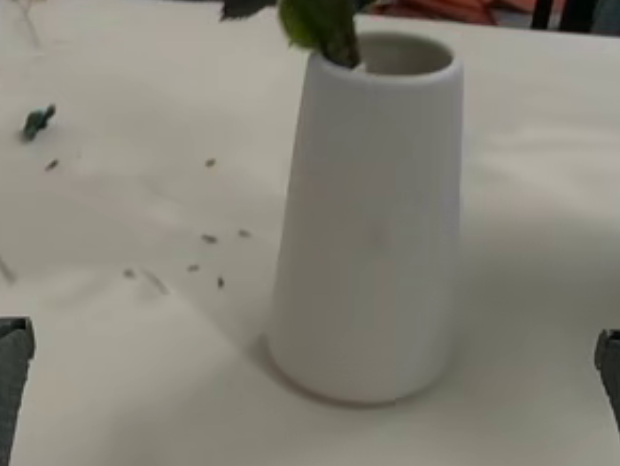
(1) The surface at [304, 276] is less than 0.8 metres from camera, true? Yes or no?
Solution: yes
(2) the depth at the surface at [11, 172]?
Solution: ~0.53 metres
(3) So which is further, the surface at [236, 338] or the surface at [351, 178]?
Solution: the surface at [236, 338]
(4) Estimate depth: the surface at [441, 193].
Solution: ~0.32 metres
(5) If I drew a straight line from the surface at [236, 338] to the surface at [152, 261], how long would it be?
Solution: ~0.08 metres
(6) For this image, is the camera closer to the surface at [152, 261] or not, when compared with the surface at [313, 97]? Yes or no?
Solution: no
(7) Any idea how far the surface at [313, 97] is from the surface at [441, 193]?
Solution: ~0.06 metres
